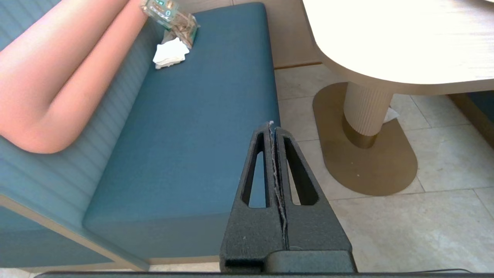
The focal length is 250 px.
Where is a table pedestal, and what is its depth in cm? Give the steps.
Position in the image: (367, 151)
Edges: (322, 153), (399, 125)
Size in the image = sqrt((399 - 322)^2 + (153 - 125)^2) = 82 px
Real size: about 41.4 cm
Depth = focal length * real size / size in the image = 250 * 41.4 / 82 = 126.2 cm
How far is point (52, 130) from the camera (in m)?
0.546
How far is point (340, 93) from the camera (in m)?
1.437
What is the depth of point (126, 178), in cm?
69.6
